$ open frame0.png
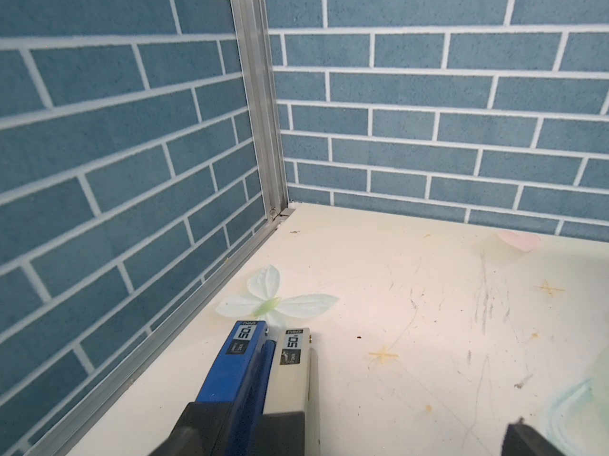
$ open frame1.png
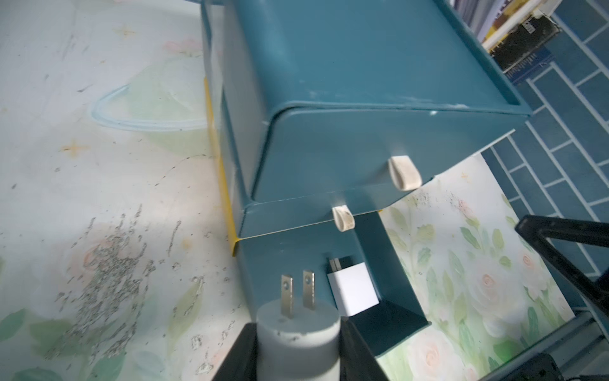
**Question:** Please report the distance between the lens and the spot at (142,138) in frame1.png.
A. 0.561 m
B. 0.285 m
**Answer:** B. 0.285 m

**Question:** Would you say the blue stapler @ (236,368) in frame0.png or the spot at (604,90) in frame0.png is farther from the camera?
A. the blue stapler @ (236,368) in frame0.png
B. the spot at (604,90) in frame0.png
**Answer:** B. the spot at (604,90) in frame0.png

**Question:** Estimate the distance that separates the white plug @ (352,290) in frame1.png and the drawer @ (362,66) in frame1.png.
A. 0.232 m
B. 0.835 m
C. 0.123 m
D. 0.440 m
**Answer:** A. 0.232 m

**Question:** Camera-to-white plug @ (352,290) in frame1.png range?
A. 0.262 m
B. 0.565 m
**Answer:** A. 0.262 m

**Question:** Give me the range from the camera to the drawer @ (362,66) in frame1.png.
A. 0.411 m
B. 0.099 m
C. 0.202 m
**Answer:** B. 0.099 m

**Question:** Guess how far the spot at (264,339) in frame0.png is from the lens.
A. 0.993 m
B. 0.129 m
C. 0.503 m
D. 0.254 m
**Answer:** D. 0.254 m

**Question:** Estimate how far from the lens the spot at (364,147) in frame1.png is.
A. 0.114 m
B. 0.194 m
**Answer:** A. 0.114 m

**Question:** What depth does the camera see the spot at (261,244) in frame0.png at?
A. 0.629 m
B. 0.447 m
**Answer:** B. 0.447 m

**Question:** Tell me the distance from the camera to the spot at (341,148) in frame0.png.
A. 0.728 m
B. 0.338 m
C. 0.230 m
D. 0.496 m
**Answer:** D. 0.496 m

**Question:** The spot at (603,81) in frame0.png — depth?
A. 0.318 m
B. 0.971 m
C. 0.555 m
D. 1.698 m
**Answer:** A. 0.318 m

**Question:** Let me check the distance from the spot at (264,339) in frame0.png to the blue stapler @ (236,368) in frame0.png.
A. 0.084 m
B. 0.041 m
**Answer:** B. 0.041 m

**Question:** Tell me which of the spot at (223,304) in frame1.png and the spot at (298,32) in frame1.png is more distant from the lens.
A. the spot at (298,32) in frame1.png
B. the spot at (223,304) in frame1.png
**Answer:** B. the spot at (223,304) in frame1.png

